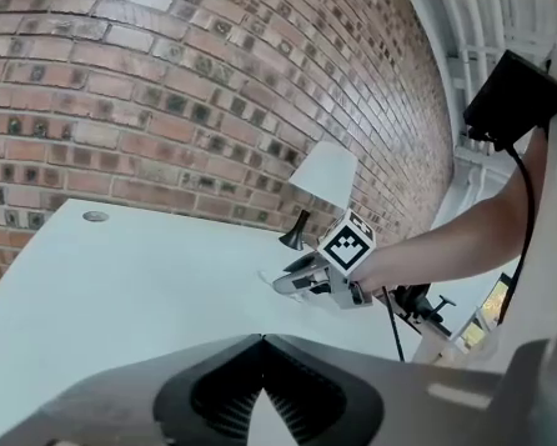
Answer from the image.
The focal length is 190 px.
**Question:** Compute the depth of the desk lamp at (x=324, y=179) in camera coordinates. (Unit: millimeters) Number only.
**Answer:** 556

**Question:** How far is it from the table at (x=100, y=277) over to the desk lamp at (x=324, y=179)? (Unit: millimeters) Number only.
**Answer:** 567

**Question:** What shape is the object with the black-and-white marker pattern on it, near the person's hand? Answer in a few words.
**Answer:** A cube

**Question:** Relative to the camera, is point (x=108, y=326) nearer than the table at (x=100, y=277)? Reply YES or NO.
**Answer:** YES

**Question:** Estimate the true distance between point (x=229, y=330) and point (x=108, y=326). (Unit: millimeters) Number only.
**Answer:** 151

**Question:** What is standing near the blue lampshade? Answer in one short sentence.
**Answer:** The lampshade is white, not blue, and a gripper device held by a person is near it.

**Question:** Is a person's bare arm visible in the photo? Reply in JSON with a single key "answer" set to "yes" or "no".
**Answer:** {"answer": "yes"}

